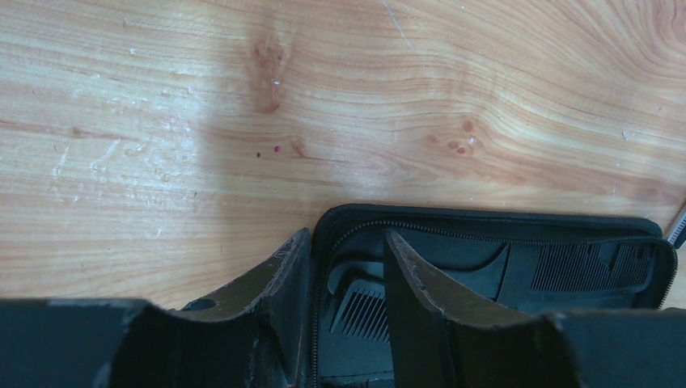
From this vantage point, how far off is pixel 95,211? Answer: The distance from the camera to pixel 95,211 is 0.126 m.
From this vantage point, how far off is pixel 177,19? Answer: The distance from the camera to pixel 177,19 is 0.117 m.
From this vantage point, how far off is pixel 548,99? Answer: The distance from the camera to pixel 548,99 is 0.169 m.
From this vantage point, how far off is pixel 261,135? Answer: The distance from the camera to pixel 261,135 is 0.136 m.
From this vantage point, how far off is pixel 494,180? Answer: The distance from the camera to pixel 494,180 is 0.173 m.
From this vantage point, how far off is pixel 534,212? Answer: The distance from the camera to pixel 534,212 is 0.186 m.
